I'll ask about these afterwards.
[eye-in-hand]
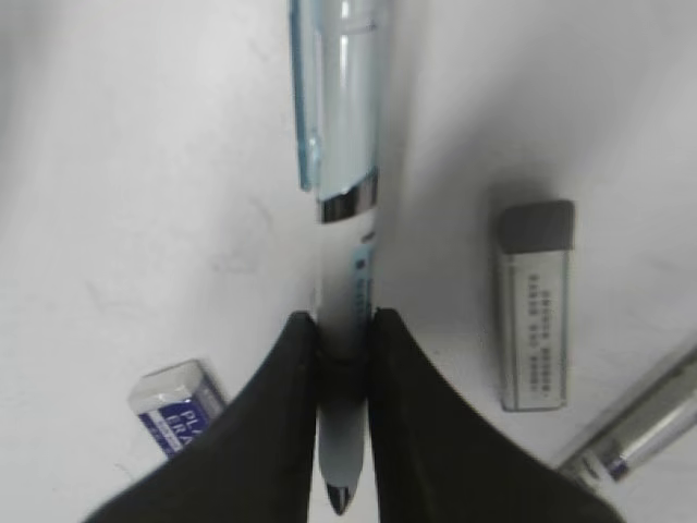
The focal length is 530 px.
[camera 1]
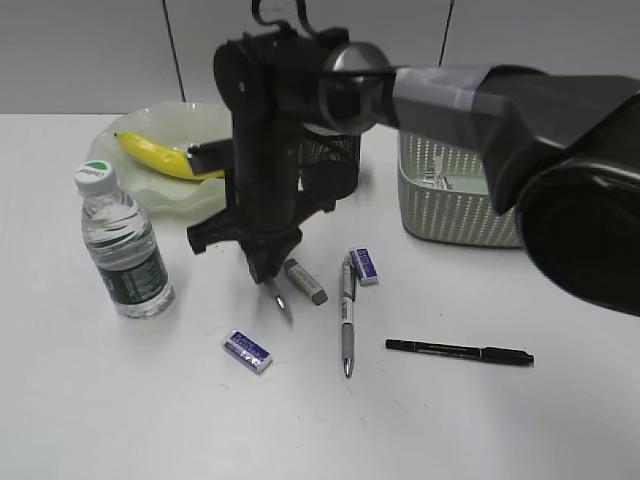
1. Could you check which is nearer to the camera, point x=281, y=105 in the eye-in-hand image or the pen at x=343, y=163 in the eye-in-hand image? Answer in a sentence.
Of point x=281, y=105 in the eye-in-hand image and the pen at x=343, y=163 in the eye-in-hand image, the lower depth value goes to the pen at x=343, y=163 in the eye-in-hand image.
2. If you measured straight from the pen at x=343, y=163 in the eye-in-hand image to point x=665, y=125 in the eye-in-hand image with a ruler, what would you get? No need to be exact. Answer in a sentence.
The distance from the pen at x=343, y=163 in the eye-in-hand image to point x=665, y=125 in the eye-in-hand image is 3 in.
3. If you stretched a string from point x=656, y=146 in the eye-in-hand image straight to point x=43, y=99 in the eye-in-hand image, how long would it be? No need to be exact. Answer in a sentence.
In the real scene, point x=656, y=146 in the eye-in-hand image and point x=43, y=99 in the eye-in-hand image are separated by 5 in, point to point.
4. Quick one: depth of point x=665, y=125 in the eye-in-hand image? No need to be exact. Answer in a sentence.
Looking through the camera, point x=665, y=125 in the eye-in-hand image is about 4 in away.
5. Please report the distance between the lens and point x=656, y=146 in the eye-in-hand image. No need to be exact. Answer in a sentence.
Along the camera's viewing axis, point x=656, y=146 in the eye-in-hand image is 5 in out.
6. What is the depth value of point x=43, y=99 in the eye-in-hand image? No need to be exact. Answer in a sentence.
The z-distance from the camera to point x=43, y=99 in the eye-in-hand image is 5 in.
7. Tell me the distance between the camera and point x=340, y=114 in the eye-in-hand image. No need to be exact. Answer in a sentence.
The camera sees point x=340, y=114 in the eye-in-hand image at a depth of 3 in.
